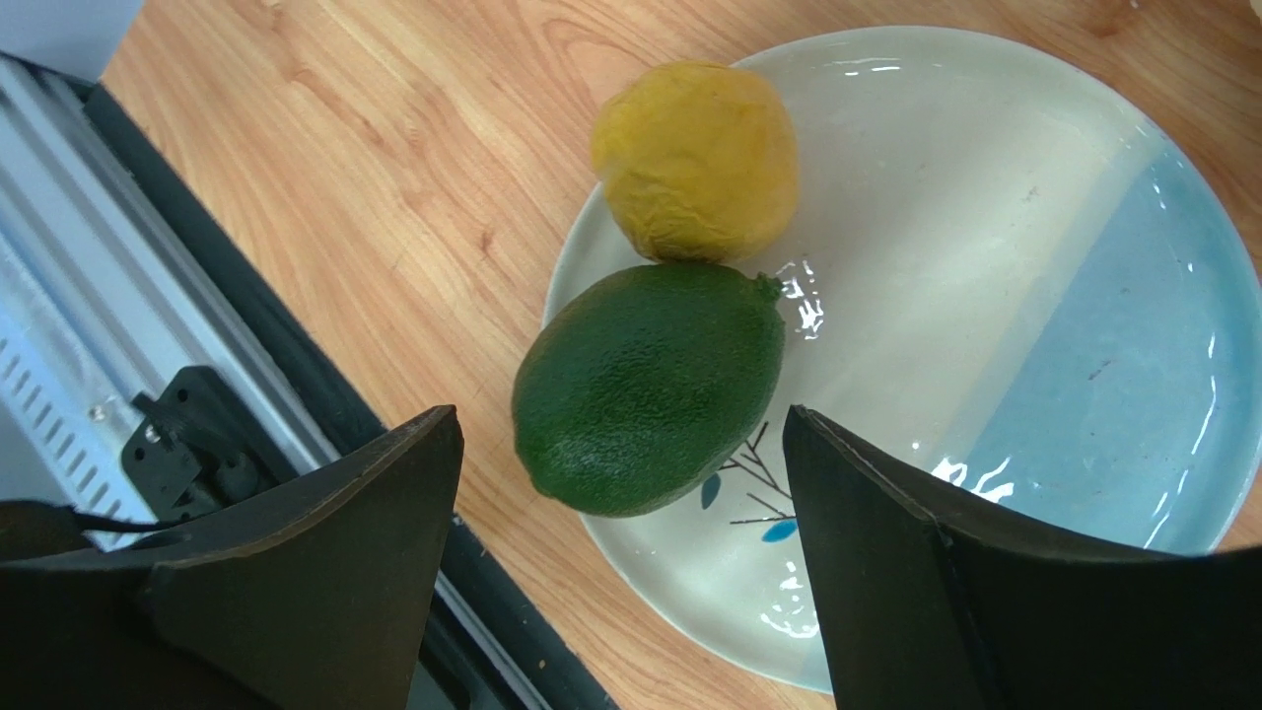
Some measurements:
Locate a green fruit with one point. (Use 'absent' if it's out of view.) (649, 388)
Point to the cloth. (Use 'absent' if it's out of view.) absent
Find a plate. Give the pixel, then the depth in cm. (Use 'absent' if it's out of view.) (978, 222), 19.1 cm
